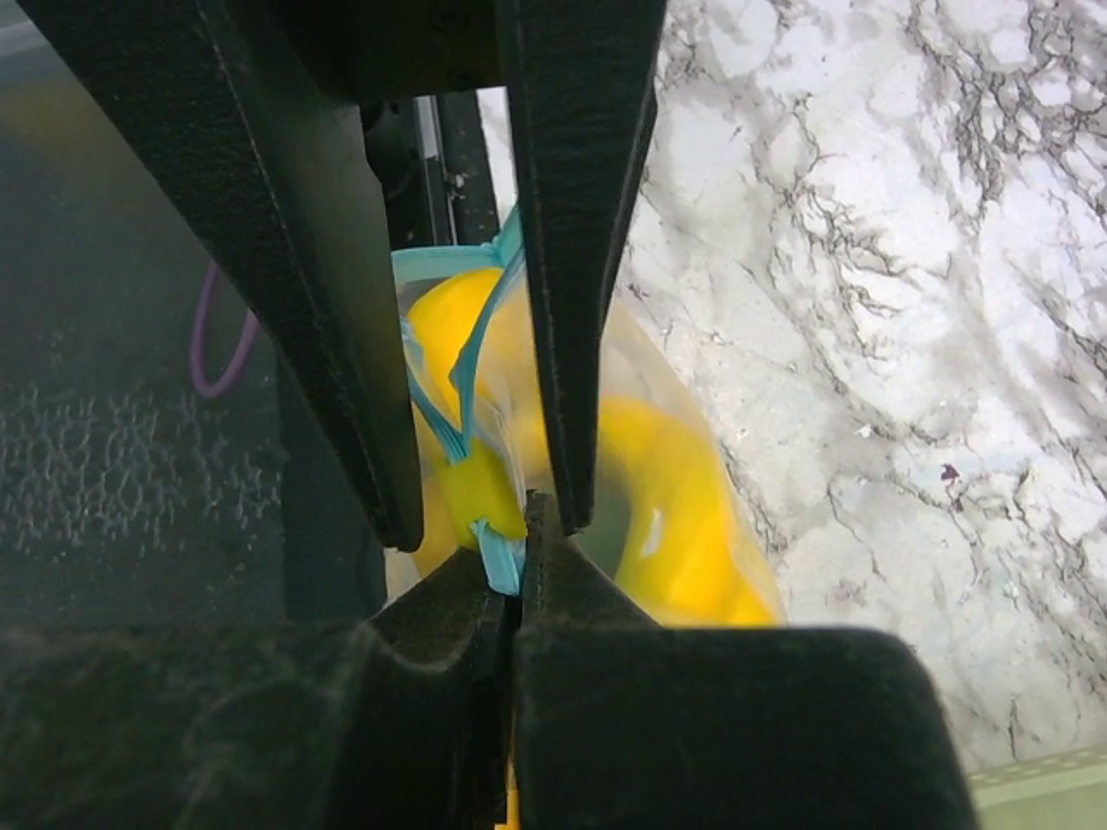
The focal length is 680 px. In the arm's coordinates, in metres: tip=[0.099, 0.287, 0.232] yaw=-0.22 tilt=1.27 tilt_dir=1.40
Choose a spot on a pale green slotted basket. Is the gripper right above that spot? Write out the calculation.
Pale green slotted basket: at (1050, 794)
Where the gripper would land: (532, 508)
Offset right in the image ≈ 0.154 m
Offset up in the image ≈ -0.070 m
Image right, in the arm's axes = (cos(yaw), sin(yaw)) = (cos(-0.22), sin(-0.22)) = (0.976, -0.218)
Image up, in the arm's axes = (-sin(yaw), cos(yaw)) = (0.218, 0.976)
Move = offset right × image right + offset up × image up = 0.154 × (0.976, -0.218) + (-0.070) × (0.218, 0.976) = (0.135, -0.102) m
Target = tip + move = (0.099, 0.287) + (0.135, -0.102) = (0.234, 0.185) m
Length of the move = √(0.135² + (-0.102)²) = 0.169 m
Lined up (within 0.02 m)? 0.169 ≥ 0.02, so no
